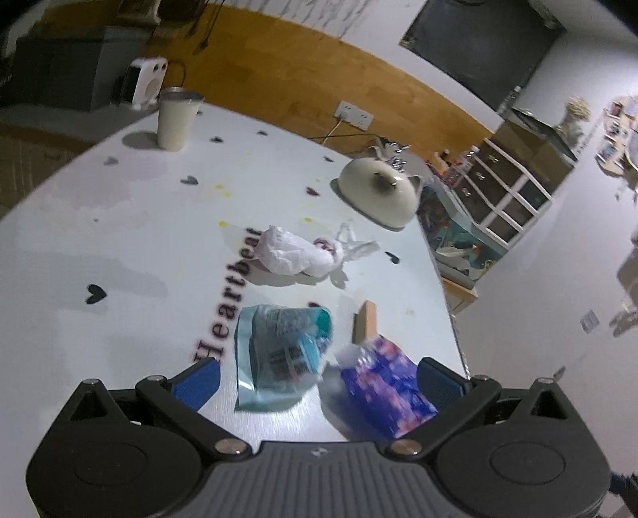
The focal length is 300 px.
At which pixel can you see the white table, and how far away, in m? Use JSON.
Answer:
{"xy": [120, 247], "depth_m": 0.283}

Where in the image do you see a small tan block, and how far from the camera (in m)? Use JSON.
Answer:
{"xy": [365, 321], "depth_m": 0.346}

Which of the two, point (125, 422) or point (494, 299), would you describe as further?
point (494, 299)

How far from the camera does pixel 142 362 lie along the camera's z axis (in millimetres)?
222

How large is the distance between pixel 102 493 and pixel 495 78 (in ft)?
5.632

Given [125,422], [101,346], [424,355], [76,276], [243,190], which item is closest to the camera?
[125,422]

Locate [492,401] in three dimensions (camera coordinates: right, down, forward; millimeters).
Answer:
(54, 35, 77)

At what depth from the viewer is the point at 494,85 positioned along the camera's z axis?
1020mm

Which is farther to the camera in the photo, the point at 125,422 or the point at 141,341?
the point at 141,341

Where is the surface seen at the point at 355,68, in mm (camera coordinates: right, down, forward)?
(165, -974, 1031)

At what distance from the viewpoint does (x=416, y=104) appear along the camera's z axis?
1.122m

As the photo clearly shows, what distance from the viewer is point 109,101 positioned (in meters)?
0.868

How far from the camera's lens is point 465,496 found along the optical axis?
1.61 inches

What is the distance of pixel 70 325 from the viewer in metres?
0.203

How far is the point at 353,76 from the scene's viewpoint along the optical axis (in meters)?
1.058

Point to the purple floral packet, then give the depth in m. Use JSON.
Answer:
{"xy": [385, 389], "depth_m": 0.256}

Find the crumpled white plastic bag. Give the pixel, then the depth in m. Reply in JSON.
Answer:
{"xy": [299, 251], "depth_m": 0.338}

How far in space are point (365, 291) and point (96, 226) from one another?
1.220 ft

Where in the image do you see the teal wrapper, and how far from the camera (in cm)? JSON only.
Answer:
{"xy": [279, 355], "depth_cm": 25.0}

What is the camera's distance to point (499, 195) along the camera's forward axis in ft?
2.839

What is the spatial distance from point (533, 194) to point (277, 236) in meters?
0.999

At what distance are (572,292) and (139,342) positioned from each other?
3.492 ft
